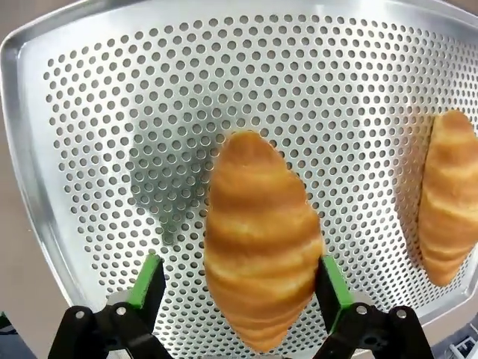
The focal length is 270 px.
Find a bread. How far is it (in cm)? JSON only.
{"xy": [263, 243], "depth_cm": 11.8}
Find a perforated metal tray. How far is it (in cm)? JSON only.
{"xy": [125, 93], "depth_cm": 13.0}
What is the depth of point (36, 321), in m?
0.174
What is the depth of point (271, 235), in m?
0.118
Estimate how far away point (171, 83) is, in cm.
13.1
